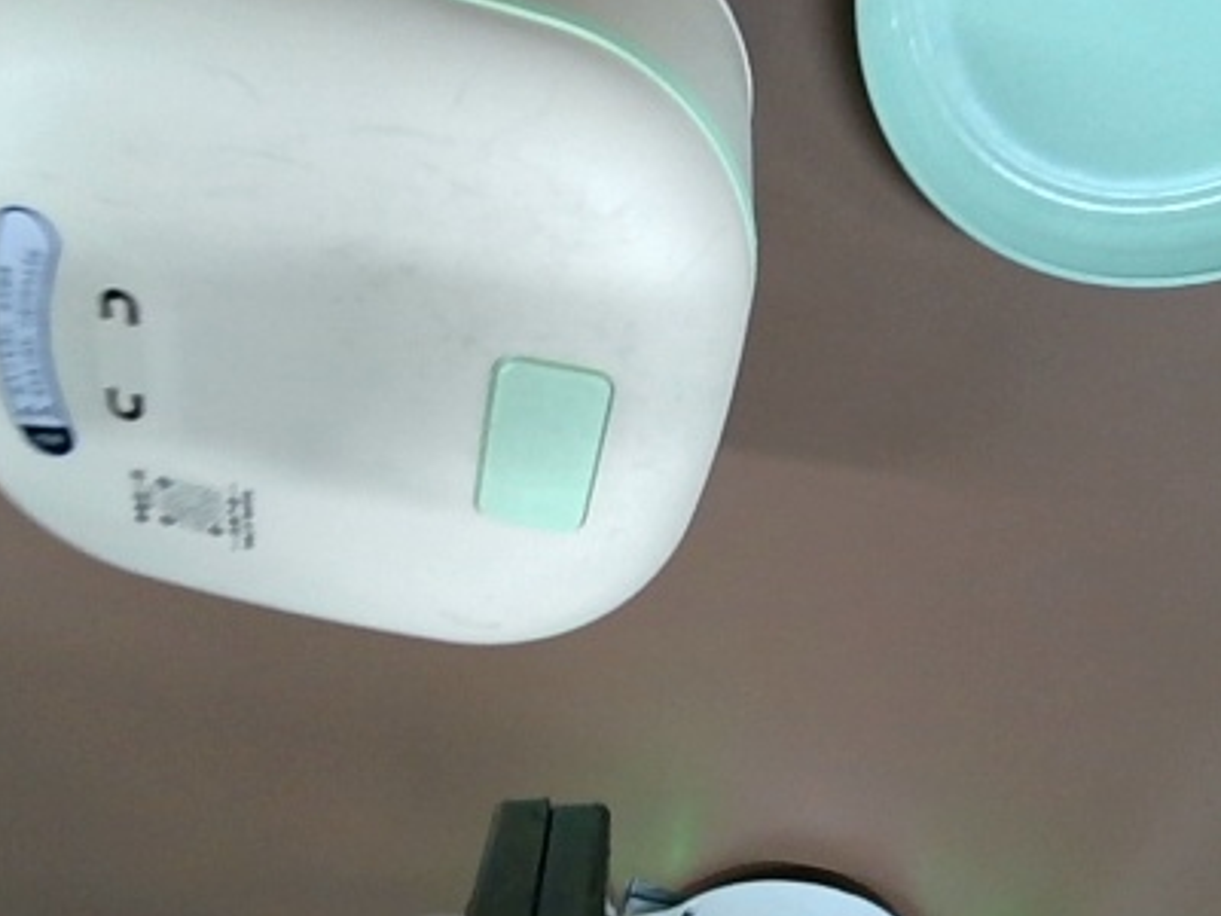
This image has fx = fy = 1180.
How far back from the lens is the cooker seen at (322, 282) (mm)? Depth: 239mm.
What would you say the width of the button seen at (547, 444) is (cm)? roughly 2.6cm
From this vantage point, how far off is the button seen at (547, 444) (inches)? I'd estimate 10.1in.
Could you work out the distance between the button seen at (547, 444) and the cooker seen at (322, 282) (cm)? Roughly 5.8cm.
